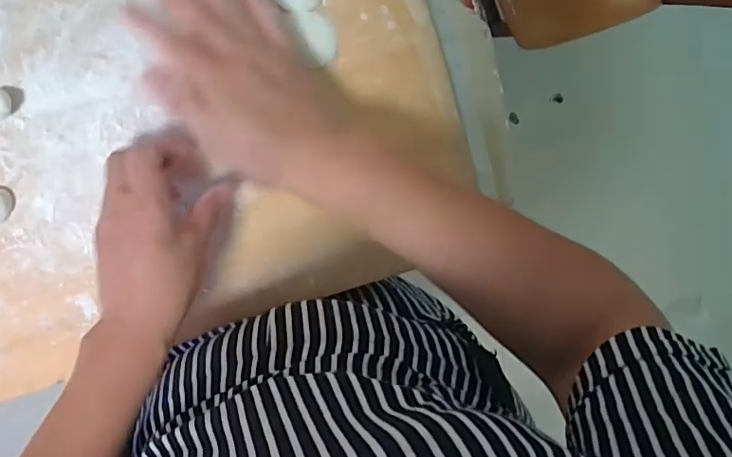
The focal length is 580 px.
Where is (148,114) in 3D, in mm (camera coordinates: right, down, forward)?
(-161, -93, 423)

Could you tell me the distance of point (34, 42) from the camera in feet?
1.235

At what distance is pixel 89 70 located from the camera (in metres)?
0.395

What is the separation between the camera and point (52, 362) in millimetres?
440

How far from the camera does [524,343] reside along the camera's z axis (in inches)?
12.98

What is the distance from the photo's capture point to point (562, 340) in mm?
311

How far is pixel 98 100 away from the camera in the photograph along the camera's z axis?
1.325ft

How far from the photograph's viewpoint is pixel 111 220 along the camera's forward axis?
360 mm

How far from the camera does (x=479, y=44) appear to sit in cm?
52.4

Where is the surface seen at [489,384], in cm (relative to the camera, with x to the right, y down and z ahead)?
(9.2, 10.6, 40.2)

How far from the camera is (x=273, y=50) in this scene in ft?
1.245

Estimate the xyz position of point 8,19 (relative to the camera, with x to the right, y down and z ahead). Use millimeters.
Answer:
(-253, -176, 366)
